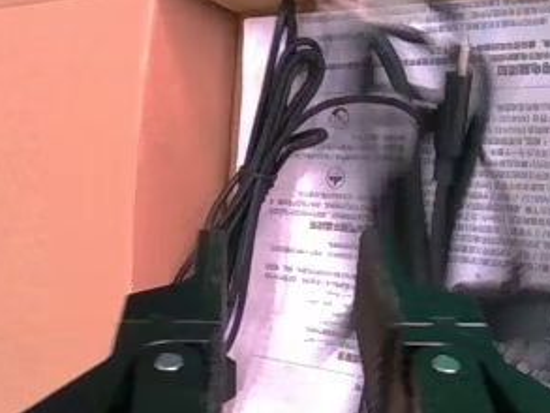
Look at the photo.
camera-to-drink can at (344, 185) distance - Not visible
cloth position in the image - Not in view
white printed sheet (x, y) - (547, 143)
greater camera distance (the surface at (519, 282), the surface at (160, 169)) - The surface at (160, 169)
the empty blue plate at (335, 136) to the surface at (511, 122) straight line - Not visible
